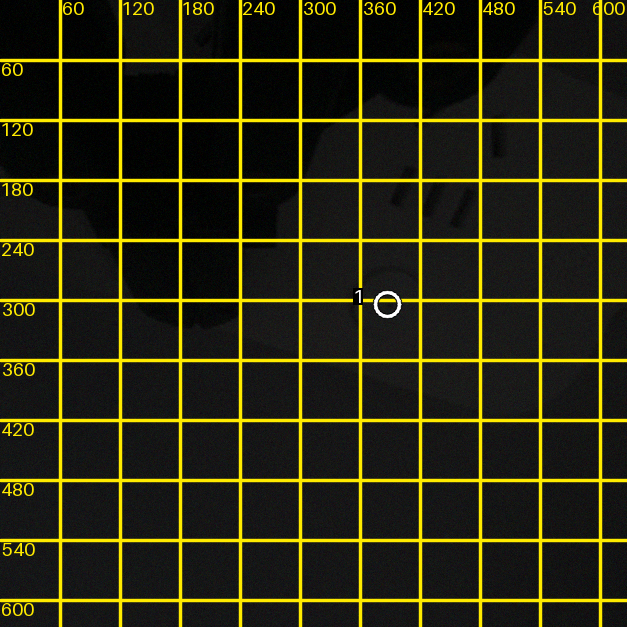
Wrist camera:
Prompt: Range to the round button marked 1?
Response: 116 millimetres.

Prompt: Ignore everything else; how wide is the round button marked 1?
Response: 15 millimetres.

